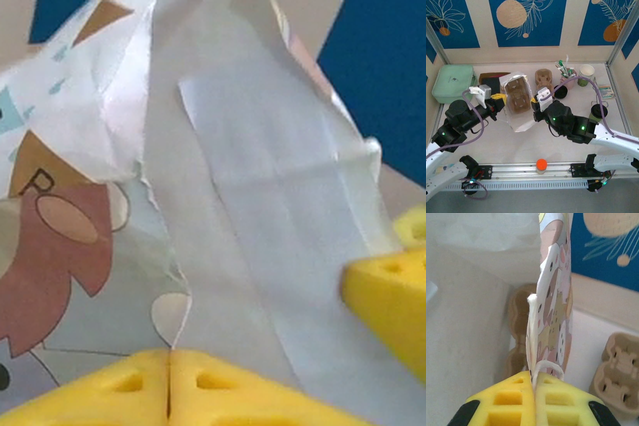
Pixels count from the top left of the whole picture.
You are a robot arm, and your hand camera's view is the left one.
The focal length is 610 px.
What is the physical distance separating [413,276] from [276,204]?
4.3cm

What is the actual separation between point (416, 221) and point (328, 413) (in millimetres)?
138

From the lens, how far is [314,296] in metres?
0.200

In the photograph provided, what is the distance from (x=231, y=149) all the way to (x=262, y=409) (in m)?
0.105

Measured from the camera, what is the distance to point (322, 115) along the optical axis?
0.167 meters

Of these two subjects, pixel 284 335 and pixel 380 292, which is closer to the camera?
pixel 380 292

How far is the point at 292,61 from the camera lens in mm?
156

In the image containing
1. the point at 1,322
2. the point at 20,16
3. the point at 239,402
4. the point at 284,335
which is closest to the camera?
the point at 239,402

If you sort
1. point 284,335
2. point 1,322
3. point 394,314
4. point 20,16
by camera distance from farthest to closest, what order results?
1. point 20,16
2. point 284,335
3. point 394,314
4. point 1,322

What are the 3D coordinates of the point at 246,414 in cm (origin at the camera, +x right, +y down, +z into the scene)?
(0.4, 2.3, 7.4)

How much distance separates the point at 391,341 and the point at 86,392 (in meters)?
0.131

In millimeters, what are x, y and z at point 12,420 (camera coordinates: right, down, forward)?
(-23, 24, 71)

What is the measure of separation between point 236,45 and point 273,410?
10.0 centimetres

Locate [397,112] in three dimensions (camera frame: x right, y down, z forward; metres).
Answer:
(0.237, -0.131, 0.800)

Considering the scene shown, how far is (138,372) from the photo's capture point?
0.085 metres

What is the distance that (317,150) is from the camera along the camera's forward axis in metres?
0.173

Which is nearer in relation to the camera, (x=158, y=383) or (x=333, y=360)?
(x=158, y=383)

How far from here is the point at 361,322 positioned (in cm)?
20.3

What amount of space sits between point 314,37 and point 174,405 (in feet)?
2.699

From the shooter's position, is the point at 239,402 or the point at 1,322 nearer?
the point at 239,402

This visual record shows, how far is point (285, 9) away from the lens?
85.4cm

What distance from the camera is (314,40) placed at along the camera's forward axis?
0.842 meters

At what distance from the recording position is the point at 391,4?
2.519 ft
